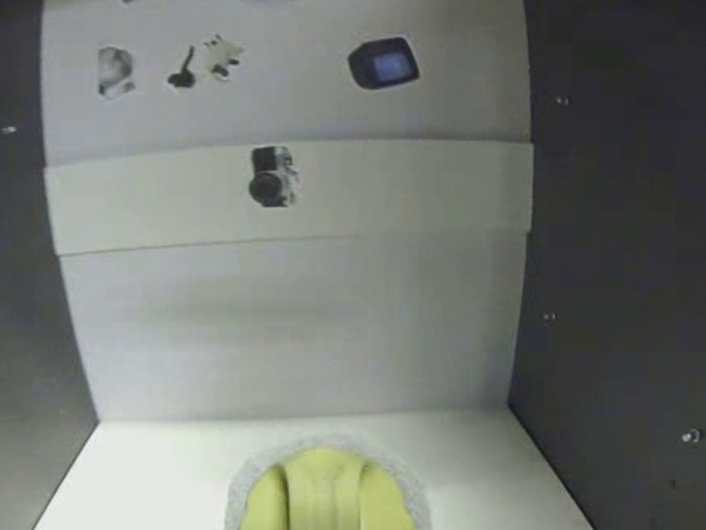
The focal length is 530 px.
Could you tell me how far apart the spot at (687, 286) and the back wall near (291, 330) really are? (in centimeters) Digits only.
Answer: 26.9
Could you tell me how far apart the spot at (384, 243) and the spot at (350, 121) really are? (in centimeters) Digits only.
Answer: 10.1
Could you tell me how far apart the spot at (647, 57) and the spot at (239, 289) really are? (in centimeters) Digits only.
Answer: 31.2
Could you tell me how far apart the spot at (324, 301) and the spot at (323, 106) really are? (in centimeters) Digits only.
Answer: 15.8
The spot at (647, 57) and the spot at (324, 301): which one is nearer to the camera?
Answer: spot at (647, 57)
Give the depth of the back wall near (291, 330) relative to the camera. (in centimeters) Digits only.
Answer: 38.2
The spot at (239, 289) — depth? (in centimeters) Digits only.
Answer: 37.1
